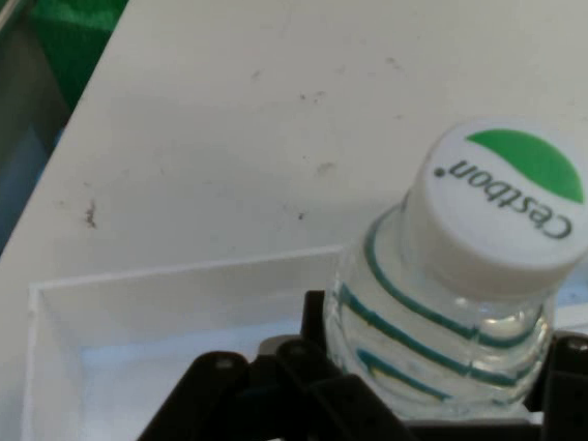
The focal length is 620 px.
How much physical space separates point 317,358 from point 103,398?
216 millimetres

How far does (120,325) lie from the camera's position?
12.01 inches

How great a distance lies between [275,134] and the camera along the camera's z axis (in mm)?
406

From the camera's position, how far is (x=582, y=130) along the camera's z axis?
0.415 m

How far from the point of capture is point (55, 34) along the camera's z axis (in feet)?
2.003

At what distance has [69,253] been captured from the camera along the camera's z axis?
1.176 feet

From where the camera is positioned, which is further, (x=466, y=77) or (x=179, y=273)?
(x=466, y=77)

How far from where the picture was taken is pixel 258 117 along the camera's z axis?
413 mm

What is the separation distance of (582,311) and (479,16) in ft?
0.909

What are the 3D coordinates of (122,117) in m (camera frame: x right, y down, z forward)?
(-0.112, -0.067, 0.410)

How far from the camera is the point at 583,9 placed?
1.552ft

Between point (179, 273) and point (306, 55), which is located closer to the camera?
point (179, 273)

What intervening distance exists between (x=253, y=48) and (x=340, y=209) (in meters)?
0.145

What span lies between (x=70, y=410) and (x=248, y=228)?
138 millimetres

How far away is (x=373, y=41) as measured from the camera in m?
0.451

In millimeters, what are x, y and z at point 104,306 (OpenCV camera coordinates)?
(-86, 39, 284)

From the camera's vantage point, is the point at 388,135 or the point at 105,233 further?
the point at 388,135
